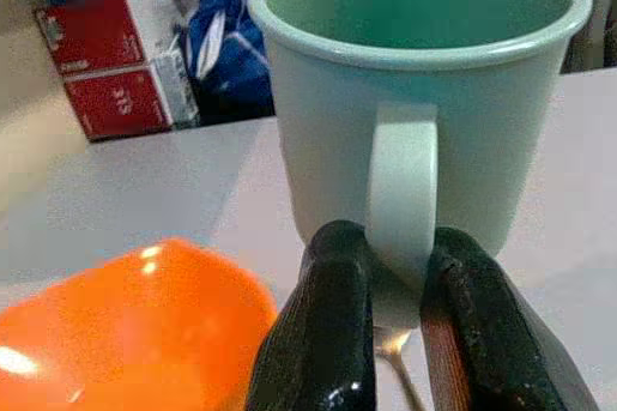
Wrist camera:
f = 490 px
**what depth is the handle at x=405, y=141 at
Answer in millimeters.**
87 mm

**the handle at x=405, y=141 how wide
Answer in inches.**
0.5 in

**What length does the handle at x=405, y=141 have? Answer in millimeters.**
33 mm

